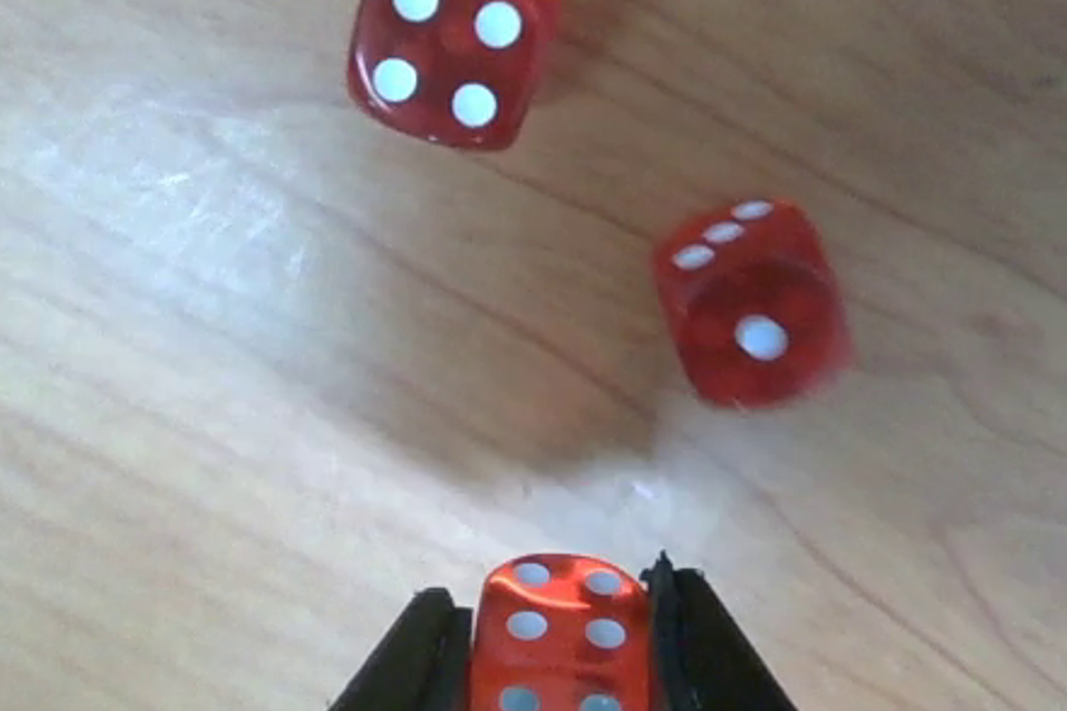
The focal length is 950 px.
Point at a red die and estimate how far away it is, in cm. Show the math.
Pixel: (560, 644)
Endpoints: (469, 671), (646, 678)
Span in the image = sqrt((646 - 469)**2 + (678 - 671)**2) = 177 px
Actual span ~ 1.6 cm
Distance = focal length * actual span / span in the image = 950 * 1.6 / 177 = 8.6 cm
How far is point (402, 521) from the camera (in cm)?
11.5
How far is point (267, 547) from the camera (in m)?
0.117
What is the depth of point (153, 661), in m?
0.124
